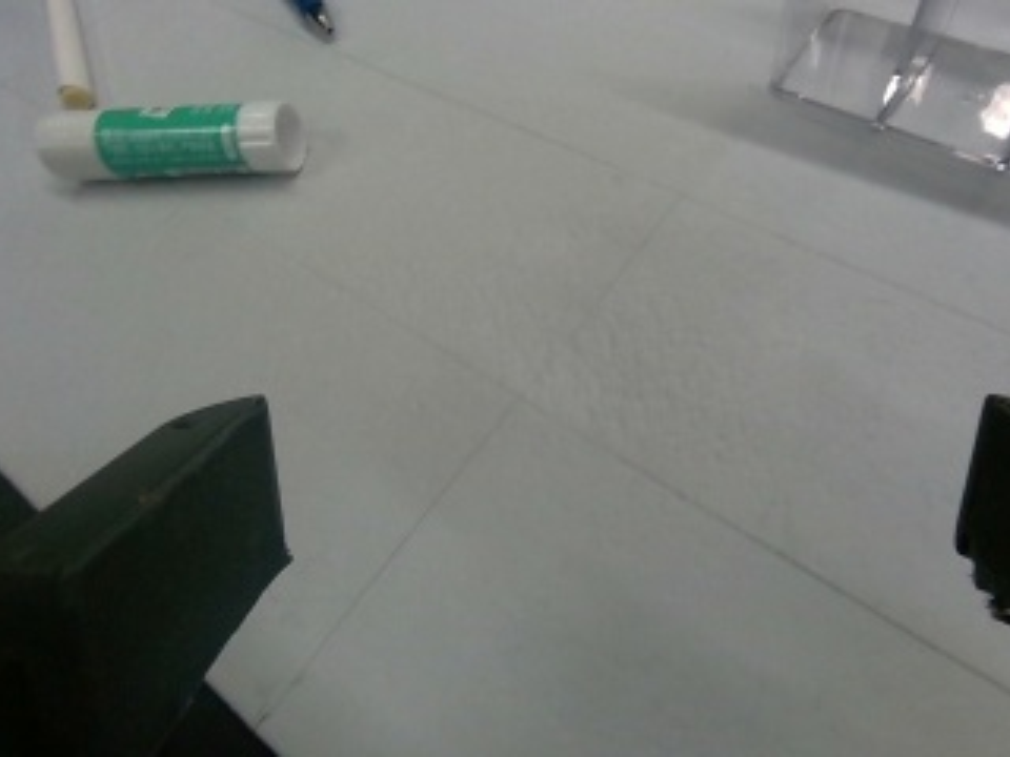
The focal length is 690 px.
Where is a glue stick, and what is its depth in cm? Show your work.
Position in the image: (172, 140)
Edges: (39, 145), (301, 137)
Size in pixels = √((301 - 39)² + (145 - 137)²) = 262 px
Real size ≈ 9.8 cm
Distance from the camera = focal length · real size / size in pixels = 690 · 9.8 / 262 = 25.8 cm
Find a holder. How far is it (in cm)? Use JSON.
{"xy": [992, 96], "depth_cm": 24.1}
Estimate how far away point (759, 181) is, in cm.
23.4
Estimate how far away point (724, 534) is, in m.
0.18
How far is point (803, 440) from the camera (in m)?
0.19
